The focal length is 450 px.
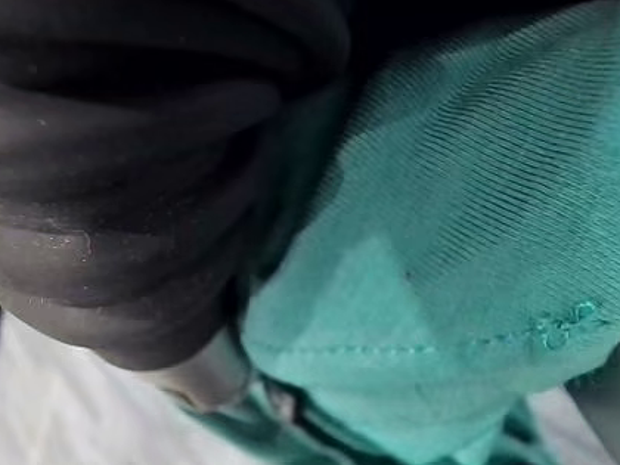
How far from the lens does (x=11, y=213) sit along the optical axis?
0.183 feet

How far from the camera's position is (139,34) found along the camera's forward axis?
4.9 cm

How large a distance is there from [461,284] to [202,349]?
0.043m

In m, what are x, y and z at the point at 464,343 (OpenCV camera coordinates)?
(0.024, 0.017, 0.068)

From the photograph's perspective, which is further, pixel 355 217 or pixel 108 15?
pixel 355 217

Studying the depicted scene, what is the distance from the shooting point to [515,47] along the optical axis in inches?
2.50

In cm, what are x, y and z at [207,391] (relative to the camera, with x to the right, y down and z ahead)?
(-1.8, 2.9, 7.8)

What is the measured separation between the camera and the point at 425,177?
67mm

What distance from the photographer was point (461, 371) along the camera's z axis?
0.070m

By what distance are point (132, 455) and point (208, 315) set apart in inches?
47.27

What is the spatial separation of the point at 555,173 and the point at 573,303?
0.060 ft

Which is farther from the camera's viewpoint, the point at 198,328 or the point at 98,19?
the point at 198,328

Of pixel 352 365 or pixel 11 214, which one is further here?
pixel 352 365

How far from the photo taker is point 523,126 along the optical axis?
2.46 inches

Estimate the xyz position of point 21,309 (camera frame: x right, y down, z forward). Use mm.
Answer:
(-42, 11, 64)

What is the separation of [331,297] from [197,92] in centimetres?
4.0

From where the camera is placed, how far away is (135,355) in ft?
0.224

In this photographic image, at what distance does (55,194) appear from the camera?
2.08 inches

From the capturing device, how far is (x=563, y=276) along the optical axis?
0.208 ft

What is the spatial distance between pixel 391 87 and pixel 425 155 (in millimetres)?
11

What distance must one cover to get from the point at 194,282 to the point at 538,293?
0.049 metres
